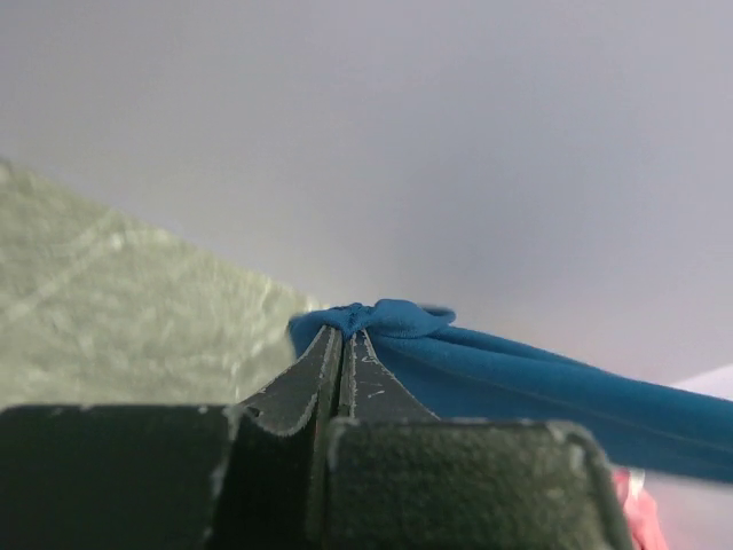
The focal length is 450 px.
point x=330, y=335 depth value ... 0.129 metres
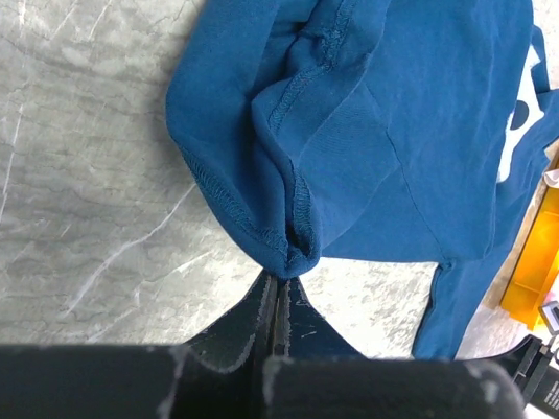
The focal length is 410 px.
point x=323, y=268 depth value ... 0.320 metres
